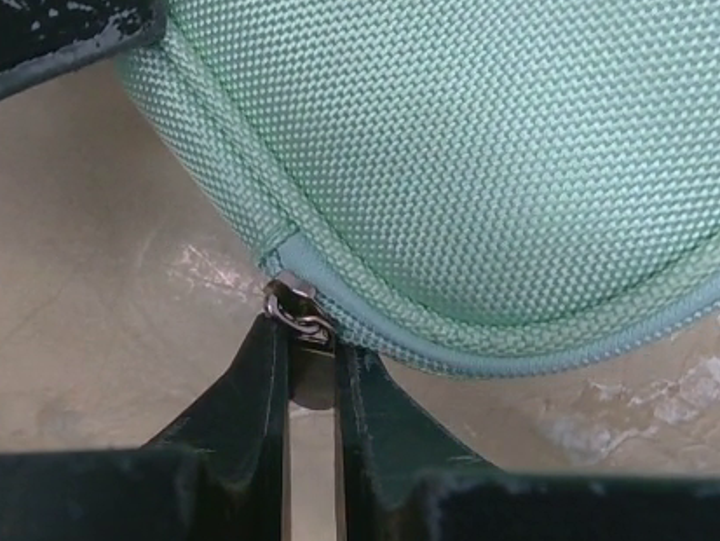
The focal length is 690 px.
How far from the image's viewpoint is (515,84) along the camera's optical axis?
0.11 m

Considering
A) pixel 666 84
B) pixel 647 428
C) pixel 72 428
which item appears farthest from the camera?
pixel 72 428

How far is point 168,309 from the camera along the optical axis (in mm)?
212

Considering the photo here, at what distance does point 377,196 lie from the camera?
114 millimetres

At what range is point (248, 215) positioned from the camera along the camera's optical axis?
0.381ft

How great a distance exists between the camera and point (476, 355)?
0.11 metres

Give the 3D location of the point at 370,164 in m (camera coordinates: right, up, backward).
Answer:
(0.002, 0.017, -0.113)

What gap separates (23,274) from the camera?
0.712ft

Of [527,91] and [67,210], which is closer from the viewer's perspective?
[527,91]

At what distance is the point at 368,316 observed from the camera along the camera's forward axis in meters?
0.12

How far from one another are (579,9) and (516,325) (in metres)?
0.05

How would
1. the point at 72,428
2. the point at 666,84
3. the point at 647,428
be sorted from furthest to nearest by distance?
1. the point at 72,428
2. the point at 647,428
3. the point at 666,84

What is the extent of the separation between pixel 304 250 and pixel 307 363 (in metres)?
0.02

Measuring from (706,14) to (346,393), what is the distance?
3.00 inches

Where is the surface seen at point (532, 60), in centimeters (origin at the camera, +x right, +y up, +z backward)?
(2.6, 3.2, -10.6)

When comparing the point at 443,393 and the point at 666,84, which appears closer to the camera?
the point at 666,84

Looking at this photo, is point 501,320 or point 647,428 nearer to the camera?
point 501,320

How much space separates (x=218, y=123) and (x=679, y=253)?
0.251 feet

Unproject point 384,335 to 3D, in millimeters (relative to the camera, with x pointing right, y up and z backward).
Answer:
(4, -11, -120)

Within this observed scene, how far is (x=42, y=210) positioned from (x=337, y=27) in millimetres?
144

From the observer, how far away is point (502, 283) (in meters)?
0.11

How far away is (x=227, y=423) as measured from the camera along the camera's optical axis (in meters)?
0.09
